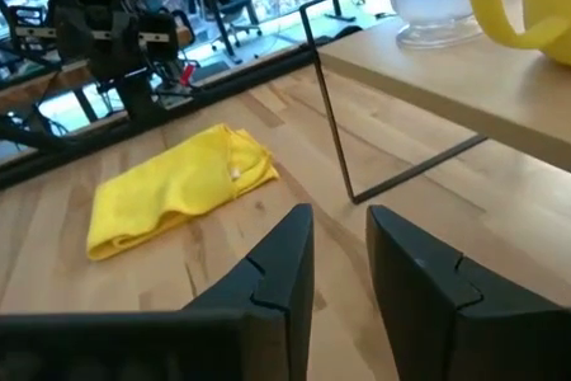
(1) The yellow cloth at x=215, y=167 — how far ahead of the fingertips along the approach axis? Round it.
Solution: Roughly 36 centimetres.
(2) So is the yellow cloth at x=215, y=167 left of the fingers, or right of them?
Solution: Left.
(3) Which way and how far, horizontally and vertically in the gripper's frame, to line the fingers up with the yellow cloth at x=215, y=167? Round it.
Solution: 12 centimetres left / 13 centimetres down.
